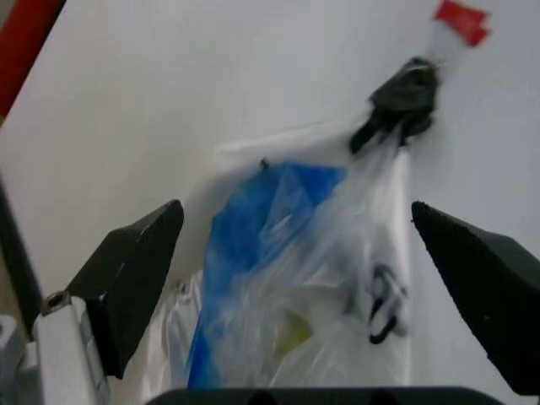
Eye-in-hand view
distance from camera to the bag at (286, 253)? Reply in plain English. The bag at (286, 253) appears at a camera distance of 11.8 inches.
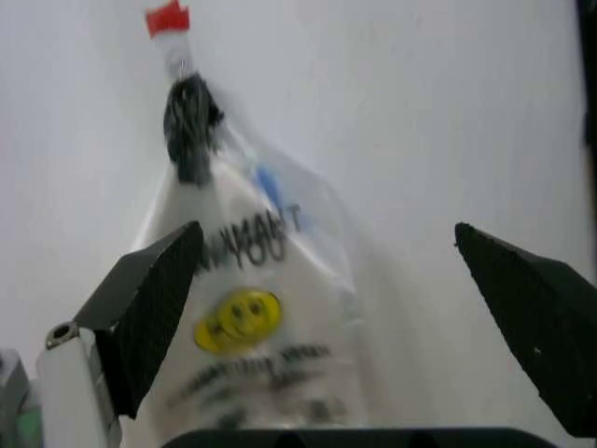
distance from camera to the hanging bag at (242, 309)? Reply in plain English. The hanging bag at (242, 309) appears at a camera distance of 16.8 inches.
